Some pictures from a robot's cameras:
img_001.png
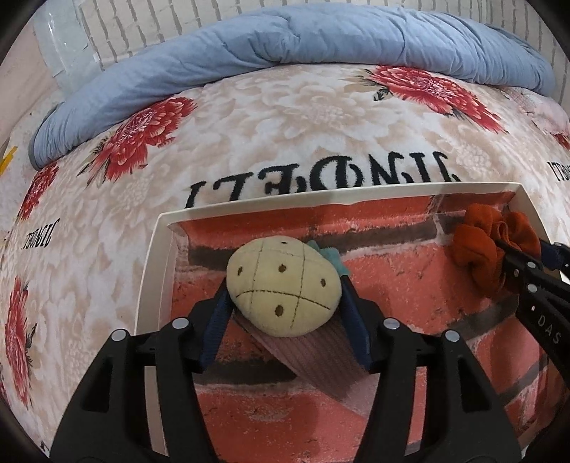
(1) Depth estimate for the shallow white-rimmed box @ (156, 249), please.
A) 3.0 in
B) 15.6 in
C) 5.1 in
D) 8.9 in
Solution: C
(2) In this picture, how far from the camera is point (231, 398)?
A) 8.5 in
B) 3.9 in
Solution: B
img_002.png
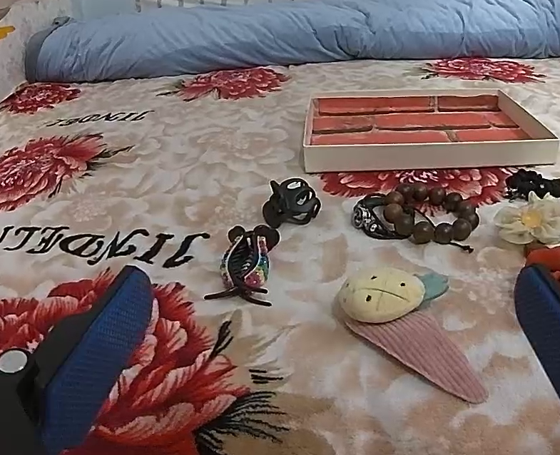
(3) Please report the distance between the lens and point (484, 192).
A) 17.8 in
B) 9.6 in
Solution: A
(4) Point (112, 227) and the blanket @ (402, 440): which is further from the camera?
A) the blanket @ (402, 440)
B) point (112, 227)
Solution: B
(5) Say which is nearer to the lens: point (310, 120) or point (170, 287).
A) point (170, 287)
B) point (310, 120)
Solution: A
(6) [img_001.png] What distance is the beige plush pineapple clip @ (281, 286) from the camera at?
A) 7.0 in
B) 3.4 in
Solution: B
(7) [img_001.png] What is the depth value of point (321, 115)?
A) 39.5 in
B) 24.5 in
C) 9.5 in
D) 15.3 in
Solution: C
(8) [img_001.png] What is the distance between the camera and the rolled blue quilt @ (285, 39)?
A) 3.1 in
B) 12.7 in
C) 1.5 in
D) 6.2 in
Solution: B
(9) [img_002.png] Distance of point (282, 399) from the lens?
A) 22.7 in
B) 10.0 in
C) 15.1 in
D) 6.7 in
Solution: B
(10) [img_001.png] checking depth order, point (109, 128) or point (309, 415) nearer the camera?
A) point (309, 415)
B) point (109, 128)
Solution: A
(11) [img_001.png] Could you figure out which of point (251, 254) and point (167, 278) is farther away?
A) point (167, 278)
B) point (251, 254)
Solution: A
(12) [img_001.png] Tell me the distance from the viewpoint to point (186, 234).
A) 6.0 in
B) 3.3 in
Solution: A
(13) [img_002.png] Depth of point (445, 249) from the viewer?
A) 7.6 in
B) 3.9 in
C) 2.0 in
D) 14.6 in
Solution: D
